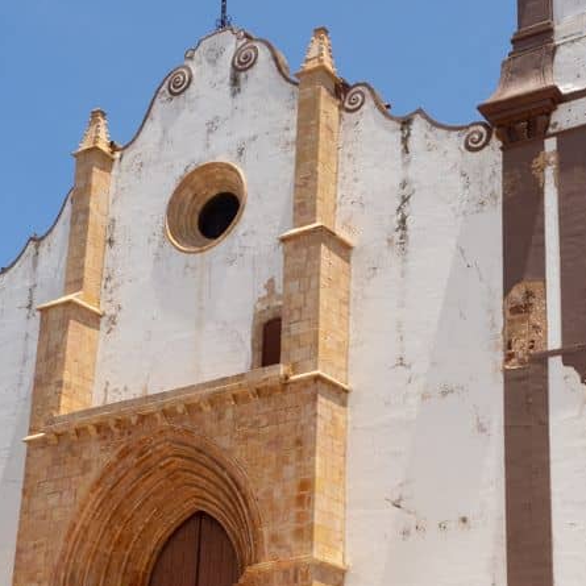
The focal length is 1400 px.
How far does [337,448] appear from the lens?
72.0 feet

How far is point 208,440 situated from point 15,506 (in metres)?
4.91

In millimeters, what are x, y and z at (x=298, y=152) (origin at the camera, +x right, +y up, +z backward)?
(97, 2451, -24410)

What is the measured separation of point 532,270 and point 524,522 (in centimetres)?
391

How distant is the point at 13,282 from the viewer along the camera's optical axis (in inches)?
1112

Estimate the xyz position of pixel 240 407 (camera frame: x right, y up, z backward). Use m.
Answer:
(-0.85, -1.86, -22.71)

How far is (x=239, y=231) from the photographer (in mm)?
25018

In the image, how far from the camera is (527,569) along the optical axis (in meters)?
19.4

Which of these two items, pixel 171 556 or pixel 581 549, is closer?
pixel 581 549

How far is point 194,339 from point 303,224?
9.80ft

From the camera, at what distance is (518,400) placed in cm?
2045

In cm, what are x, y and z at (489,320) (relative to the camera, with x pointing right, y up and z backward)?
(302, -43, -2139)

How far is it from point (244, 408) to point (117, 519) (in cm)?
331

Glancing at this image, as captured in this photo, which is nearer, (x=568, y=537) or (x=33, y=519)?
(x=568, y=537)

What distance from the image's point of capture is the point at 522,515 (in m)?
19.7

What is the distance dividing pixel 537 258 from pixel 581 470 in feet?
11.5

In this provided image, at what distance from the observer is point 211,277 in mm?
25053

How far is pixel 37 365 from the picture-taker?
1033 inches

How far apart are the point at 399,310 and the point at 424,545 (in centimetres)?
395

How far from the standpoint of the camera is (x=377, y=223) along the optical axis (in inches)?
923
